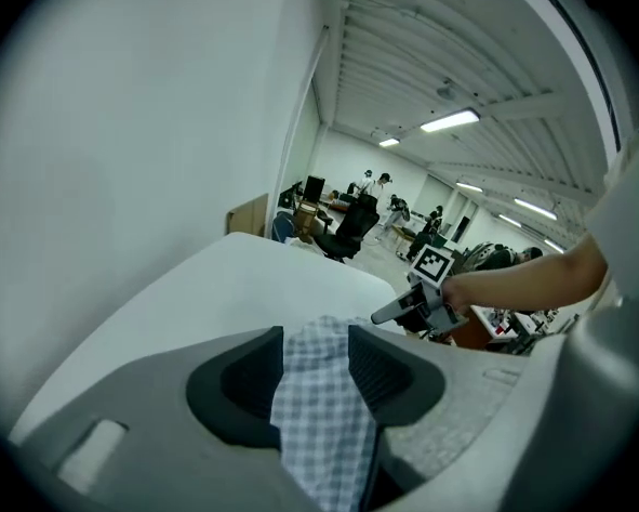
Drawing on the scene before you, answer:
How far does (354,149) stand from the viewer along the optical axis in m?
4.27

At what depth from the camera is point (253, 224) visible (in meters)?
1.11

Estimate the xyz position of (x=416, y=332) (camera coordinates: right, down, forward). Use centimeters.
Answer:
(21.3, 17.1, 31.3)

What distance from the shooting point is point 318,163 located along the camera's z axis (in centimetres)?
444.1

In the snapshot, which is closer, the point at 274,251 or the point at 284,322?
the point at 284,322

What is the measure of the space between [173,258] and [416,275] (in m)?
0.70

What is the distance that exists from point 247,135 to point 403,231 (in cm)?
398.3

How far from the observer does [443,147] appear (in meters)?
2.91

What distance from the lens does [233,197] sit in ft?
2.48

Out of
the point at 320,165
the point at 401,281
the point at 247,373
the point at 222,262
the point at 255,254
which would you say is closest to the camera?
the point at 247,373

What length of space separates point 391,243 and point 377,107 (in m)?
3.18

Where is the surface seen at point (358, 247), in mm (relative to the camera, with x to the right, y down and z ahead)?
(541, -119, 2236)

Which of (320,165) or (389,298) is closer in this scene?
(389,298)

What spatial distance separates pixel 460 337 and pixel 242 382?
188.5 cm

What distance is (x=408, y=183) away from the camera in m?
4.62

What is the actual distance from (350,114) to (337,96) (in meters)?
0.85

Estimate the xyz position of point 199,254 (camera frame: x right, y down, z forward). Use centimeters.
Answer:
(-33.1, 0.0, 39.3)

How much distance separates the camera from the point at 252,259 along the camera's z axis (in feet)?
1.48

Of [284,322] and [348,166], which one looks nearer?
[284,322]

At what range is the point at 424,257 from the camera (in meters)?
0.28

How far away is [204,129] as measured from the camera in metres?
0.38

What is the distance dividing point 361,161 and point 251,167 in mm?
4560

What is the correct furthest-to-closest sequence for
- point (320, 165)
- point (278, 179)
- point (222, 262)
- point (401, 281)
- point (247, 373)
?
point (320, 165) → point (401, 281) → point (278, 179) → point (222, 262) → point (247, 373)
